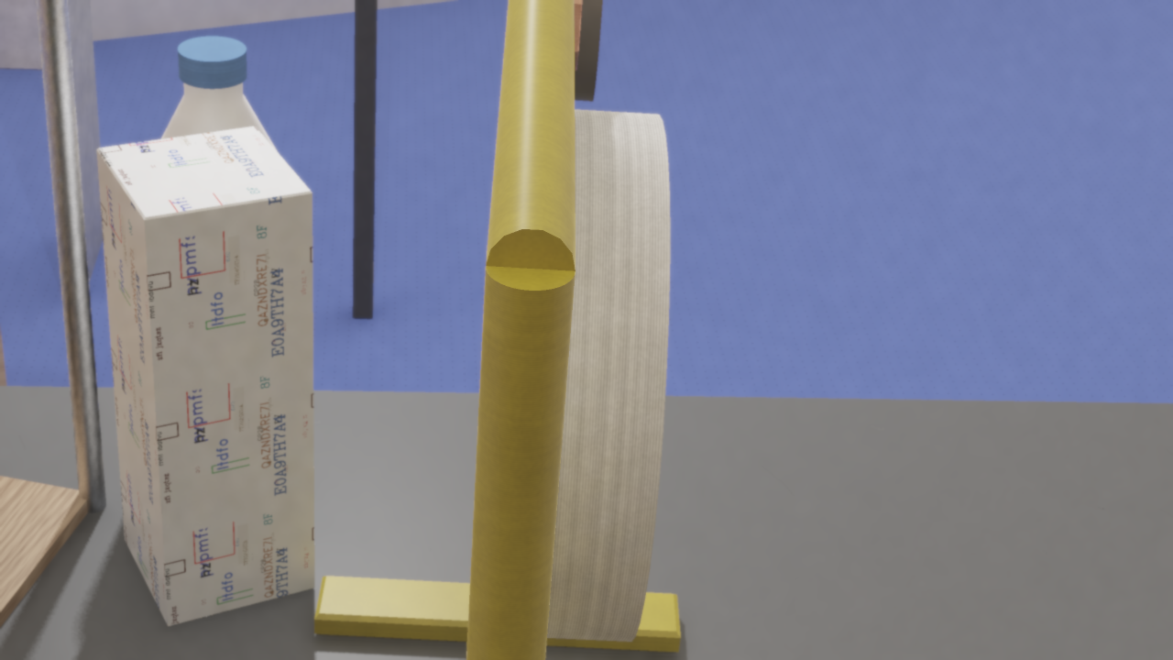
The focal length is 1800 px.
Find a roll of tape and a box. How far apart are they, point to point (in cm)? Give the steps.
Roll of tape: pixel (613, 378), depth ≈ 30.4 cm
Box: pixel (212, 367), depth ≈ 73.3 cm
Gap in the image plane ≈ 15.7 cm
Depth gap = 73.3 − 30.4 = 42.9 cm
Total distance = √(gap in the image plane² + depth gap²) = √(15.7² + 42.9²) = 45.7 cm
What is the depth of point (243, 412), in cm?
75.2
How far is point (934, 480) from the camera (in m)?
0.93
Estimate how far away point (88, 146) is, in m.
2.90
